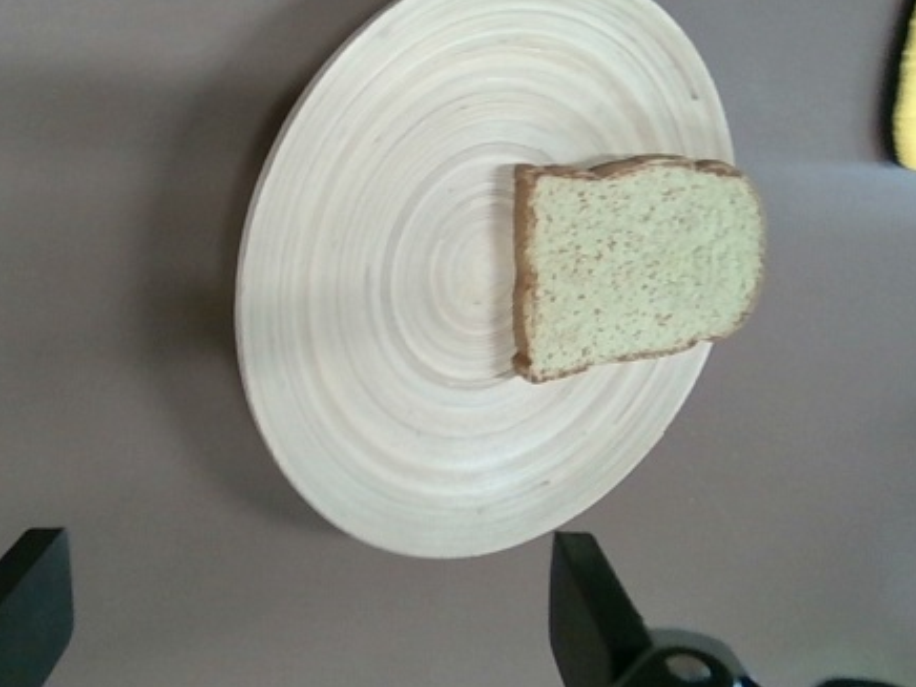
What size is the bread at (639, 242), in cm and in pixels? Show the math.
Actual span ≈ 11.3 cm
Endpoints: (639, 156), (639, 358)
Apparent span = 358 − 156 = 202 px
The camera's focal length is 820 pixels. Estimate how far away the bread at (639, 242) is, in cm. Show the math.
Depth = focal length × actual span ÷ apparent span = 820 × 11.3 ÷ 202 = 45.9 cm
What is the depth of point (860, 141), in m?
0.584
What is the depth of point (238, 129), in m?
0.368
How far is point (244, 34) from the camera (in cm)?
35.9
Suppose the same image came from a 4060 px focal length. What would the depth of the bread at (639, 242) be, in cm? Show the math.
Depth = focal length × actual span ÷ apparent span = 4060 × 11.3 ÷ 202 = 227.1 cm
